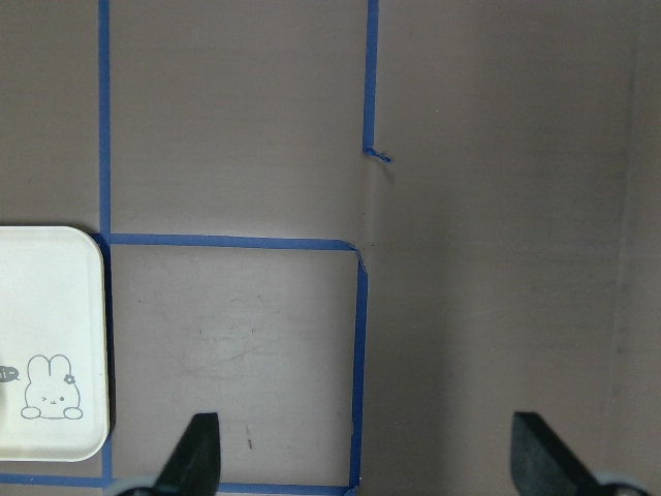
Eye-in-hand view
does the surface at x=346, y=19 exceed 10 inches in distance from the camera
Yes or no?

Yes

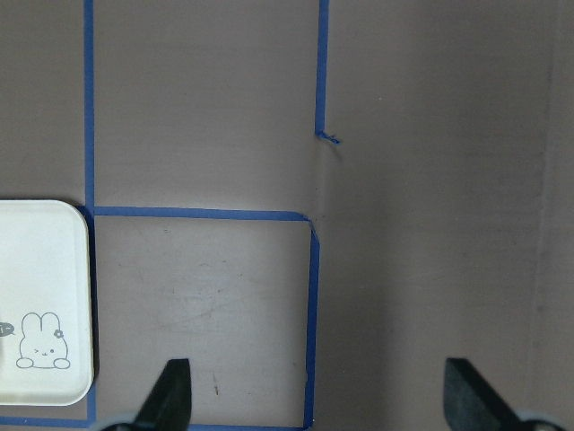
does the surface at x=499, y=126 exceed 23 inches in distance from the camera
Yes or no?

No

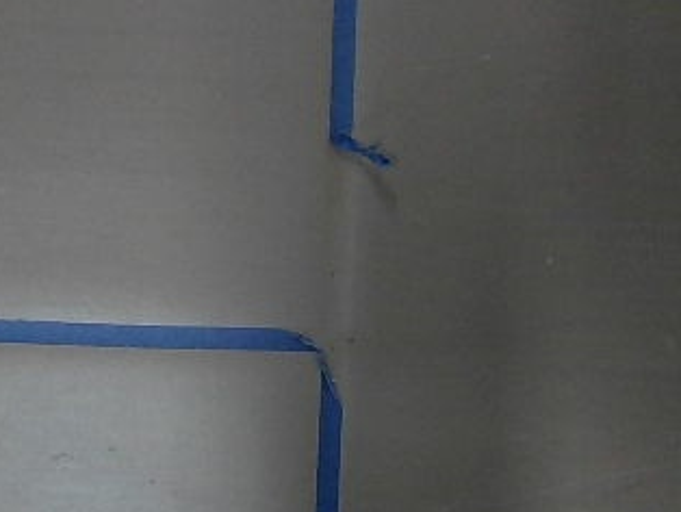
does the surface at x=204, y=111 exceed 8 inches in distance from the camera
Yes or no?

Yes

